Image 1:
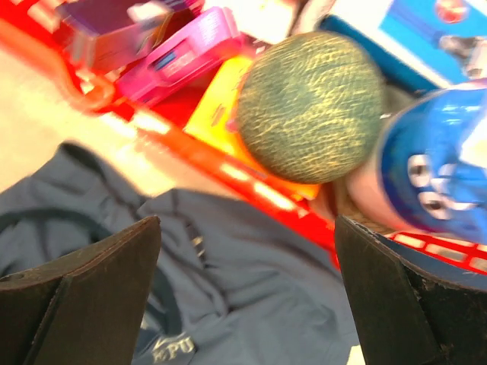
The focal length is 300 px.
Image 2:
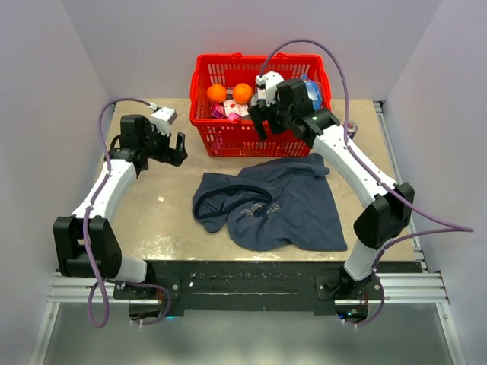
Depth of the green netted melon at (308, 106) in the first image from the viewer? 19.5 cm.
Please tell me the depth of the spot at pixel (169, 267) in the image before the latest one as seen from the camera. 34.0 cm.
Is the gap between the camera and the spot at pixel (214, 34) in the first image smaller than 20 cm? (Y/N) N.
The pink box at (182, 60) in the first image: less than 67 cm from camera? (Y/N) Y.
